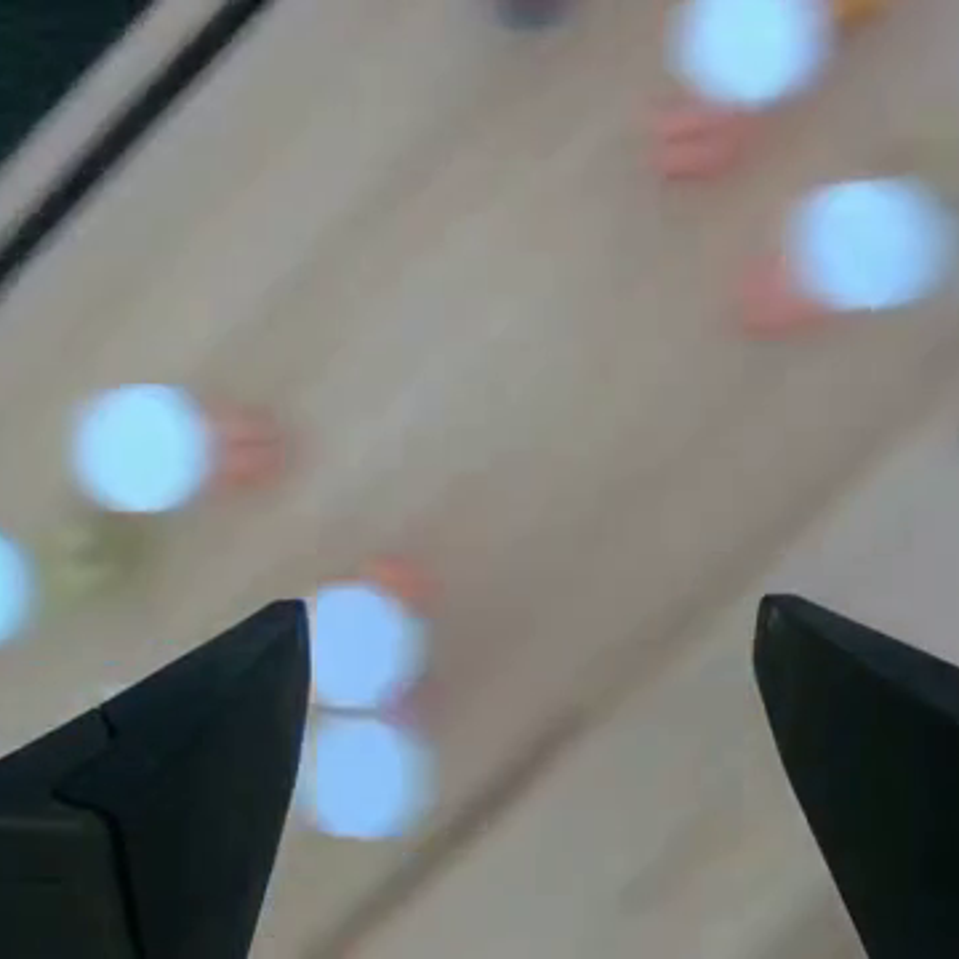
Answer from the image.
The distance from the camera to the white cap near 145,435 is 177 millimeters.
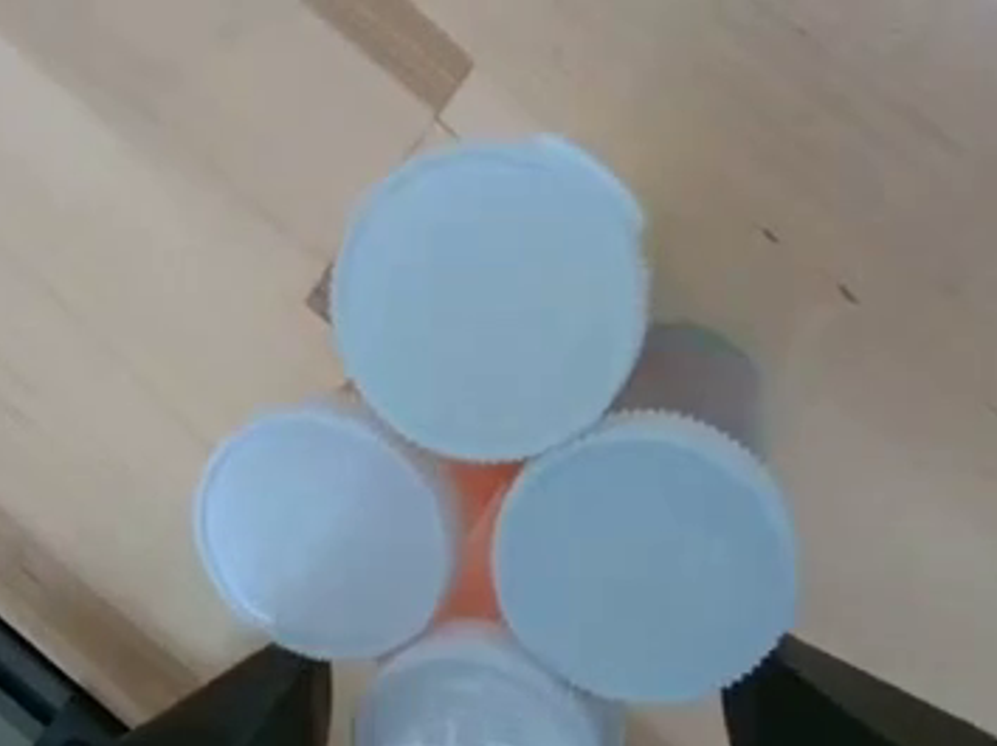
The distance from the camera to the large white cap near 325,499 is 89 millimeters.
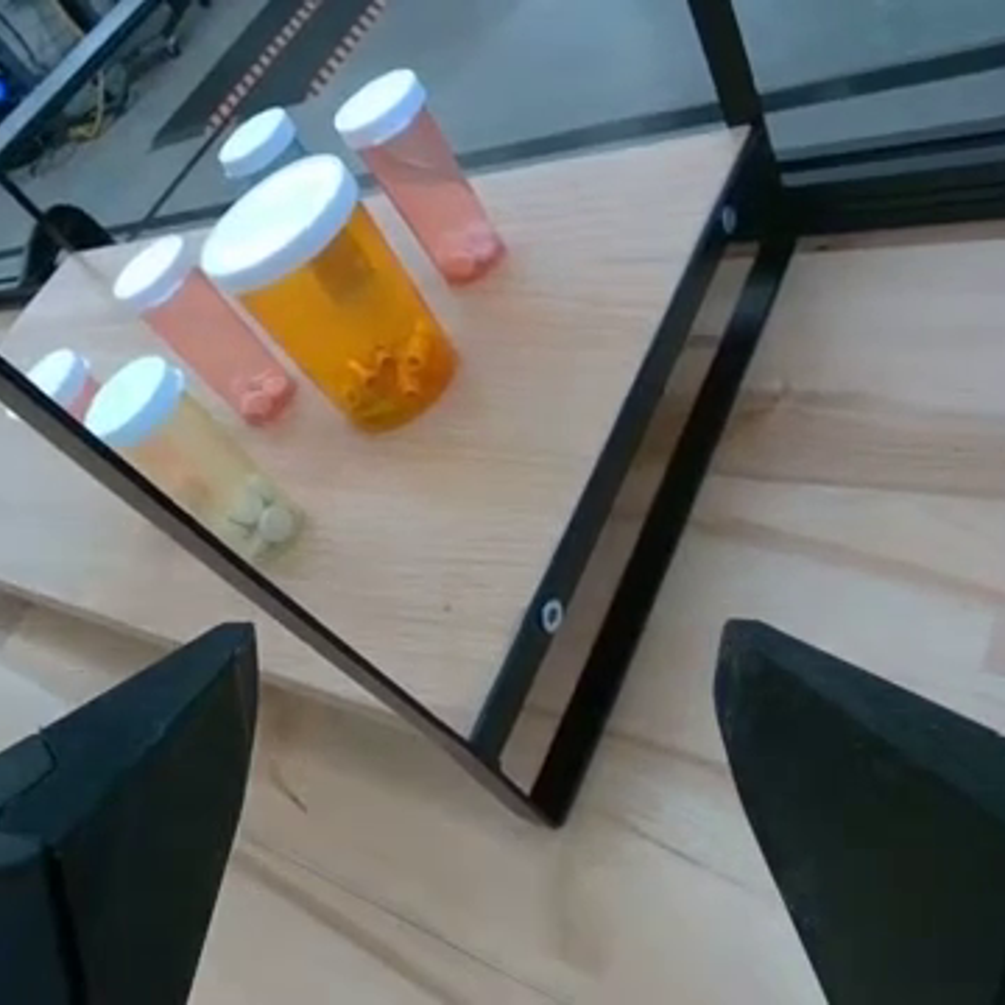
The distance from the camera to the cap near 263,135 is 275 millimeters.
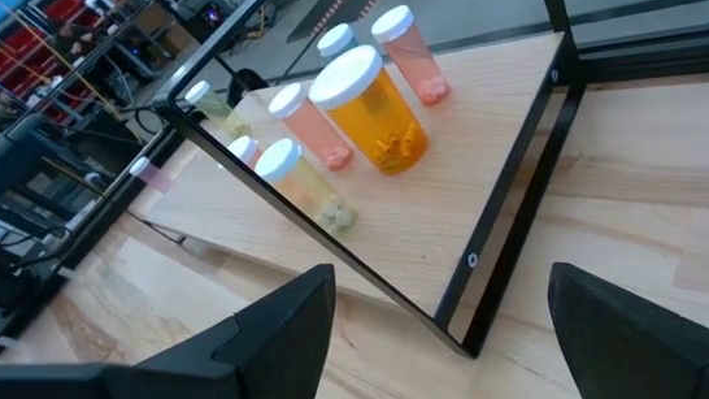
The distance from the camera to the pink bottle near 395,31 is 246 millimeters.
